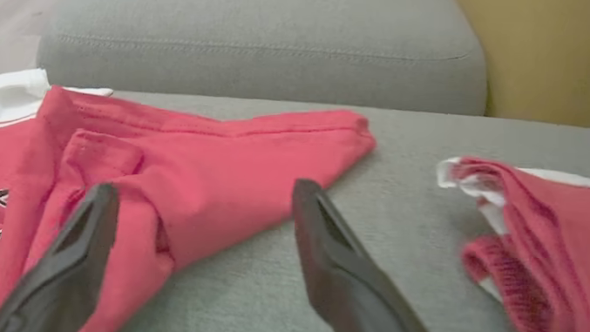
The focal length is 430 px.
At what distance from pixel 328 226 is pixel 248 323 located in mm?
112

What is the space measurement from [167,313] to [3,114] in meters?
0.21

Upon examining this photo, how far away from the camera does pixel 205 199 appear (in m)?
0.20

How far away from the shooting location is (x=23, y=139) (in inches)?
9.87

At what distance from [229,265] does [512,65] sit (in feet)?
1.50

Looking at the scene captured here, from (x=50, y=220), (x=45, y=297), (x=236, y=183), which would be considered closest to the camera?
(x=45, y=297)

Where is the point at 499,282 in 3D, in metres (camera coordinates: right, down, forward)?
(0.088, 0.051, 0.211)

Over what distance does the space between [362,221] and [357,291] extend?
0.559 ft

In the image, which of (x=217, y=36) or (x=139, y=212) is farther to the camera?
(x=217, y=36)

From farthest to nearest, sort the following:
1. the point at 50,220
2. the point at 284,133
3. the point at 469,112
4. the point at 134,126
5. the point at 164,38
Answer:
the point at 469,112 > the point at 164,38 > the point at 284,133 > the point at 134,126 > the point at 50,220

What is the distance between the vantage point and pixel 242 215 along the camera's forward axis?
0.710ft

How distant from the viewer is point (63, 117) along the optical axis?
21.7cm

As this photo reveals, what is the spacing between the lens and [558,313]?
0.17m

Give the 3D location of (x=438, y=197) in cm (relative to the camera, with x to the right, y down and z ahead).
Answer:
(8.1, 1.8, 27.4)

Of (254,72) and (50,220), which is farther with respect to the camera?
(254,72)

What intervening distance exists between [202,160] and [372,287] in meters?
0.17

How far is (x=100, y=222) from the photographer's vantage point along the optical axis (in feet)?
0.29

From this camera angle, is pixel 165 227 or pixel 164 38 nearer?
pixel 165 227

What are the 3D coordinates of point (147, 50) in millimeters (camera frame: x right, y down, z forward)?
(-170, -135, 476)

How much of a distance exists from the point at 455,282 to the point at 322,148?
3.99 inches

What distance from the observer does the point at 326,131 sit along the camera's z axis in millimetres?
287

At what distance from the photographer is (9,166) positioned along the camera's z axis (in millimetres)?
232

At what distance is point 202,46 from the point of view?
48.2cm
